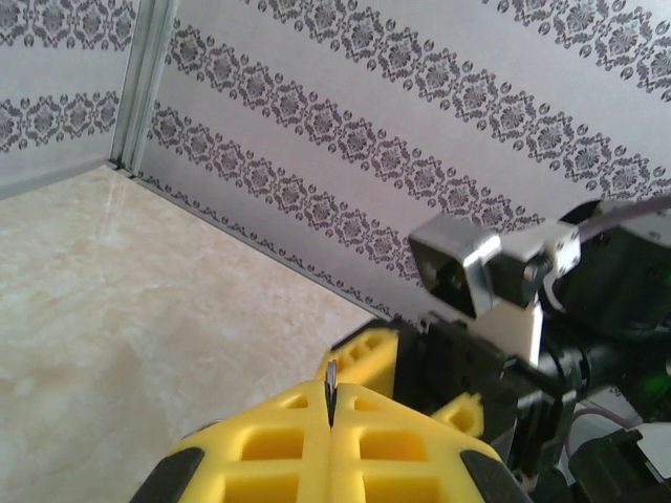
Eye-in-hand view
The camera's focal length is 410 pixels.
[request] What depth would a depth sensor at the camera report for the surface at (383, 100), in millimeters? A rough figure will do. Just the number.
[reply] 603
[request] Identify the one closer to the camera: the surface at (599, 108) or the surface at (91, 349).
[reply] surface at (91, 349)
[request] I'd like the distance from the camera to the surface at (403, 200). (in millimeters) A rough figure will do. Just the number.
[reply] 658
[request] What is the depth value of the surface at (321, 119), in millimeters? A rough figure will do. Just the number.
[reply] 637
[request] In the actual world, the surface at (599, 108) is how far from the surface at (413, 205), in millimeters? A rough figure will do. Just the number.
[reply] 278
